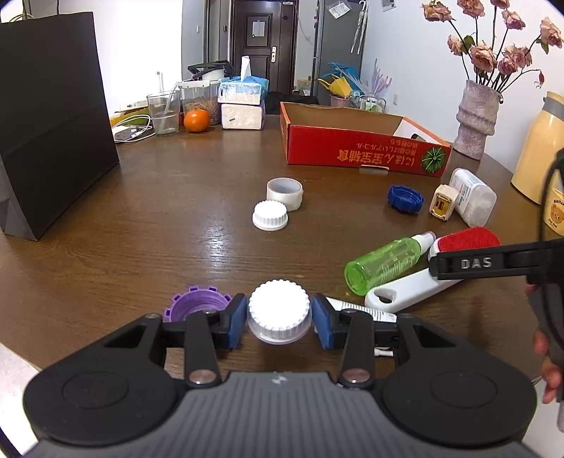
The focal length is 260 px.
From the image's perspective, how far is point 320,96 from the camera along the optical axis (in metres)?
2.89

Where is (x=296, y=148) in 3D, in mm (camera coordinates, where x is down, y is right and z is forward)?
(-145, 26, 423)

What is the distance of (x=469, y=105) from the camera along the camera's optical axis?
0.56 m

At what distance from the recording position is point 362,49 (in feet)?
8.02

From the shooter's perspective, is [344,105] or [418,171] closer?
[418,171]

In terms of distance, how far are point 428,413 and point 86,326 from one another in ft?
0.82

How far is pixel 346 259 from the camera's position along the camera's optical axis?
0.876 ft

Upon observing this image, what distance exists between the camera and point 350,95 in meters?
2.21

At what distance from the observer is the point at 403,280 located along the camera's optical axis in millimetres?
213

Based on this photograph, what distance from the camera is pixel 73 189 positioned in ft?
1.07

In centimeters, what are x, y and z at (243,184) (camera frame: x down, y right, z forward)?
(-7.4, -5.5, 37.9)

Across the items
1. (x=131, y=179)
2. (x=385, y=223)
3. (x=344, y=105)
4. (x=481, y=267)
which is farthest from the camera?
(x=344, y=105)

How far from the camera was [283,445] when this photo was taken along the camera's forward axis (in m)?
0.04

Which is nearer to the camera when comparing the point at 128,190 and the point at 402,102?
the point at 128,190

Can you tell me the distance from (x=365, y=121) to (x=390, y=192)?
348mm

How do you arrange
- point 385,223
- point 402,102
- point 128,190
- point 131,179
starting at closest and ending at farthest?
point 385,223 < point 128,190 < point 131,179 < point 402,102

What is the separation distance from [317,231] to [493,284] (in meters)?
0.23

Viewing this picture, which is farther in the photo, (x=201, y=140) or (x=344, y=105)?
(x=344, y=105)

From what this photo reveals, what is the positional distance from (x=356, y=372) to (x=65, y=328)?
9.73 inches

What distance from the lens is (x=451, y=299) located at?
0.22 m

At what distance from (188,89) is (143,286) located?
561 millimetres

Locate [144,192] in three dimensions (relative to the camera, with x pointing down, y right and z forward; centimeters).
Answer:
(-6.4, -20.5, 35.5)

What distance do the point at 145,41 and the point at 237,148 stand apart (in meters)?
2.80
